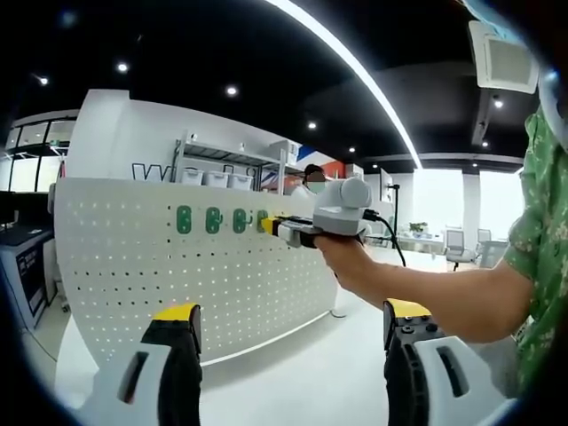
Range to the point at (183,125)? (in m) 2.19 m.
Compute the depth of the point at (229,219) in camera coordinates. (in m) 0.32 m.
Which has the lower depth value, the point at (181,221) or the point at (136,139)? The point at (181,221).
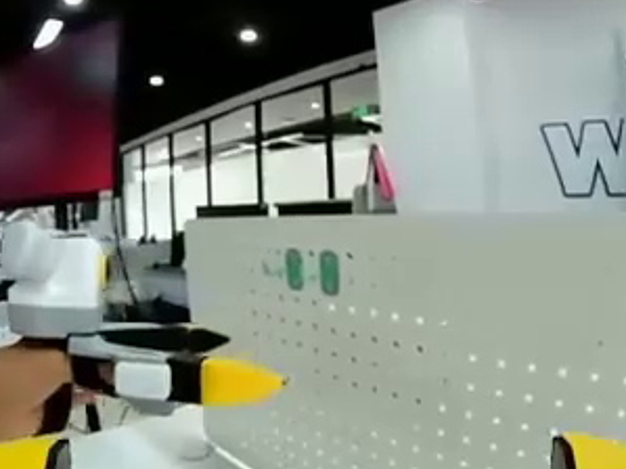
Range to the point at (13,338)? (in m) 0.86 m.
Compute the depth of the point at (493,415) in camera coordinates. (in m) 0.32 m.
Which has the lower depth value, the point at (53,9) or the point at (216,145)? The point at (53,9).
